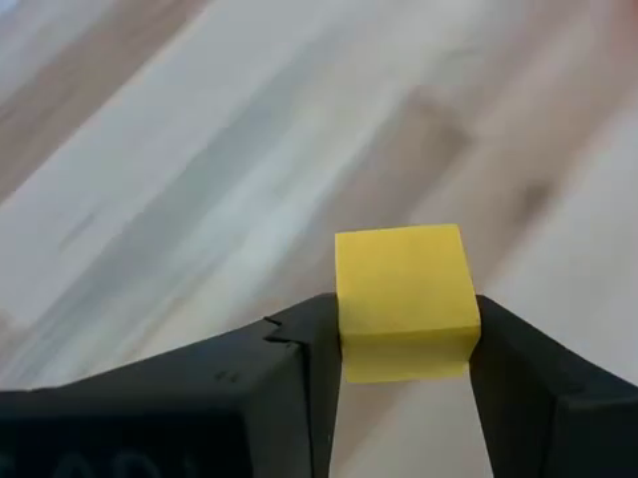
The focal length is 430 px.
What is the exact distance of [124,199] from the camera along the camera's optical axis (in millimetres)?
198

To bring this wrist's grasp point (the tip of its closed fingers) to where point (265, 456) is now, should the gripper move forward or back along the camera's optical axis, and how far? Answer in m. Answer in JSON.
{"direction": "back", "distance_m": 0.059}

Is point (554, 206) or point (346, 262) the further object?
point (554, 206)

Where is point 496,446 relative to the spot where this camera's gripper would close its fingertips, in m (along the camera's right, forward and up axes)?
(0.014, -0.028, -0.020)

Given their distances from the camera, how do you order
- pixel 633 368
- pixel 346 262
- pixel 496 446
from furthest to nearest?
pixel 633 368
pixel 346 262
pixel 496 446

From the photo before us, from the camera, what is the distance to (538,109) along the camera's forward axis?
0.673ft

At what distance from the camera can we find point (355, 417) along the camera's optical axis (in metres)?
0.186

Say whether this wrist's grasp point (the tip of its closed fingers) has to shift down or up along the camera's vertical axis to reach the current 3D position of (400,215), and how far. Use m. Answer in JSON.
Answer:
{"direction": "up", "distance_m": 0.031}

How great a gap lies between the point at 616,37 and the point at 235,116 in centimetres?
20.0

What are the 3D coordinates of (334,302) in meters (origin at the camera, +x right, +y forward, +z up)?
(0.004, 0.101, -0.015)

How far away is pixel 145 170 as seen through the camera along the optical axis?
0.200 m

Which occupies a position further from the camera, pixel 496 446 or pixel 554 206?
pixel 554 206

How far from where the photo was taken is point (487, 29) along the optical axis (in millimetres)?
211

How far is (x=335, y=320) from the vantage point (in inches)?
3.65

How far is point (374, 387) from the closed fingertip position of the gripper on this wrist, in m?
0.091

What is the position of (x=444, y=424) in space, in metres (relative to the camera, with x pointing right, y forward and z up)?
(0.056, 0.185, -0.082)

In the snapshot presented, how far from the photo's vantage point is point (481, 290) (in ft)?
0.634

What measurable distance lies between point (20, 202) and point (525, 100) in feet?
0.779

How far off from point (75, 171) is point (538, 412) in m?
0.204

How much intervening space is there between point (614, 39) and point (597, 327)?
15.0 cm

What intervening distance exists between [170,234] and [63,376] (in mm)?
73

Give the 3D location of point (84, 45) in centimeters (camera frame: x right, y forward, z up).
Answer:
(-10.7, 20.8, 8.9)

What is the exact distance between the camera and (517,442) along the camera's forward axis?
2.74 inches

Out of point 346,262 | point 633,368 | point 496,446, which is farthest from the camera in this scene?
point 633,368

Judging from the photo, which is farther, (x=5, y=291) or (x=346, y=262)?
(x=5, y=291)

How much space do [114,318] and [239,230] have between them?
64mm

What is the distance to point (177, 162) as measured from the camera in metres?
0.201
